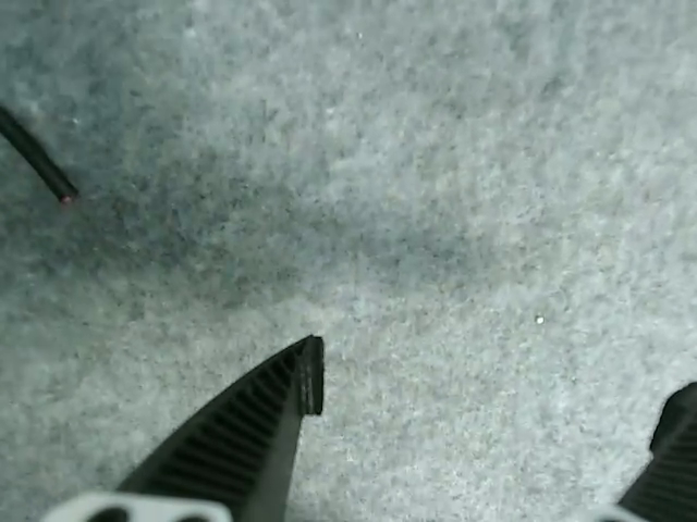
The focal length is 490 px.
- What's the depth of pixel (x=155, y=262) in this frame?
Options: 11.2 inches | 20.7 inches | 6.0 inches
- 6.0 inches
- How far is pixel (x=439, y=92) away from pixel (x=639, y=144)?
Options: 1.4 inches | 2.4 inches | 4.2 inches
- 2.4 inches
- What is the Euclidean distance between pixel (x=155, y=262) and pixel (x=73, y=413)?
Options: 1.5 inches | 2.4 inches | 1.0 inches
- 2.4 inches
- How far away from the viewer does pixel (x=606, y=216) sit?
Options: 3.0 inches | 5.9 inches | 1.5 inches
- 5.9 inches
